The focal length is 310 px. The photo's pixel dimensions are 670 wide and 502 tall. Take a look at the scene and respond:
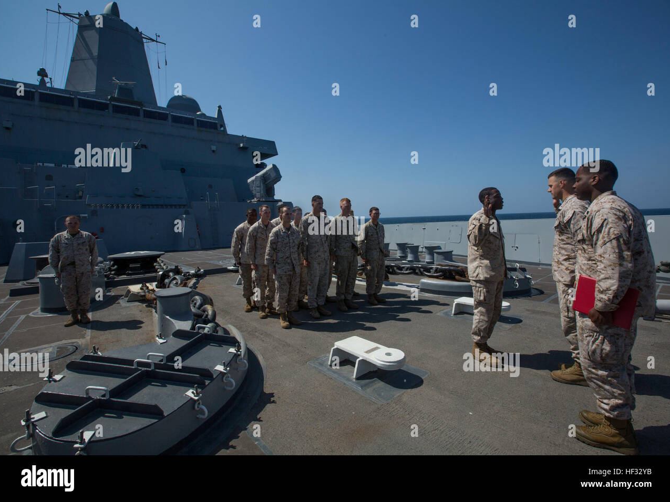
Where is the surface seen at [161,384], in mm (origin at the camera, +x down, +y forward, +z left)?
(985, 2268, 1284)

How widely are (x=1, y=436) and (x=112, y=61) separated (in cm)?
2731

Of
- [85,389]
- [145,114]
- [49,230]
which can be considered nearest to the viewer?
[85,389]

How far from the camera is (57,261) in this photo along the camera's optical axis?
4.90m

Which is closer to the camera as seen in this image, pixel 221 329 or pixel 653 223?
pixel 221 329

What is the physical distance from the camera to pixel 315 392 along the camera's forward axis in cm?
268

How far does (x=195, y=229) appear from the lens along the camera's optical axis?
17172 millimetres

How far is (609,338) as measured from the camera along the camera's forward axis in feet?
6.35

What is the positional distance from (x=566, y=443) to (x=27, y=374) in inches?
190

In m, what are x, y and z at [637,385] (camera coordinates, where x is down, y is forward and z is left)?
(1.19, 2.70, -2.67)

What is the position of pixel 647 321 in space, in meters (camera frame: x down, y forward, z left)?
(1.01, 4.38, -4.48)

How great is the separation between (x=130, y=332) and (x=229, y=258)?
26.2 feet

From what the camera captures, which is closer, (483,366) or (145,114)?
(483,366)

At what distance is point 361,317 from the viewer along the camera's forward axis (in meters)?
4.94

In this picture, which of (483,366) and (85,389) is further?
(483,366)

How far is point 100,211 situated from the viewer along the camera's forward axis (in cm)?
1464

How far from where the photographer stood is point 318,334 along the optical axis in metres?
4.18

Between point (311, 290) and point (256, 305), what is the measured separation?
1235mm

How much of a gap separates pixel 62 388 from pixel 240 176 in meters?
24.3

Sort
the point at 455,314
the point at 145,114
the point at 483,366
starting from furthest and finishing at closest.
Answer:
the point at 145,114 → the point at 455,314 → the point at 483,366

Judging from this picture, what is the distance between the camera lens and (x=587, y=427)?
2053 millimetres

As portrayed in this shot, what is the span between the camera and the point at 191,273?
8280 mm

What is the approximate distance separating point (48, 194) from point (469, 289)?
19132 mm
